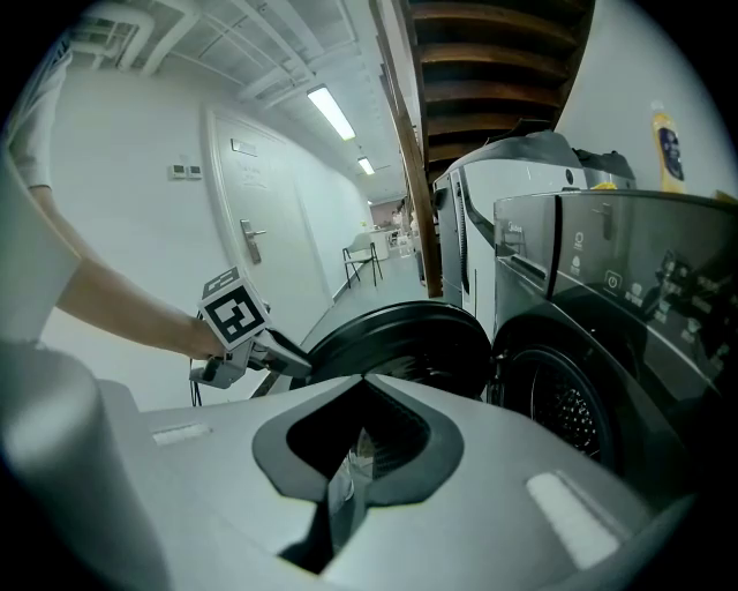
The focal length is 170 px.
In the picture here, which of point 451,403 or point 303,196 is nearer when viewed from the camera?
point 451,403

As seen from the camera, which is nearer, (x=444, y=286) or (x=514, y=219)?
(x=514, y=219)

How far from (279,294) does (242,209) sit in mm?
726

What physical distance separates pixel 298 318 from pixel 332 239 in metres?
1.473

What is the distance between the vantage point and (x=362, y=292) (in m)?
2.484

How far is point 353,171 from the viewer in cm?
378.8

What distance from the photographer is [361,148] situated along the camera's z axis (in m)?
2.916

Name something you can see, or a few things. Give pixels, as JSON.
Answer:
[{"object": "door", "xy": [397, 342]}]

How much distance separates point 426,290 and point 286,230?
166.6cm

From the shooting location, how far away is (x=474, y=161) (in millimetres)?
473

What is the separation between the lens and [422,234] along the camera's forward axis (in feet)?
5.142

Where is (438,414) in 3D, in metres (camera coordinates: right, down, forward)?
(0.030, 0.051, 0.060)

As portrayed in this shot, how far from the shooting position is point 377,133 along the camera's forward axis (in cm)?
246.4

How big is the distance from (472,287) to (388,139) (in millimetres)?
3541

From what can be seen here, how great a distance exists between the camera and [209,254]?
78.2cm

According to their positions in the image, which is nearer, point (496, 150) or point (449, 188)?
point (496, 150)

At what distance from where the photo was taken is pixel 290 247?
5.178ft

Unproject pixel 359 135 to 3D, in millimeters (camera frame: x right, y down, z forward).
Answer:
(-135, -2787, 2469)
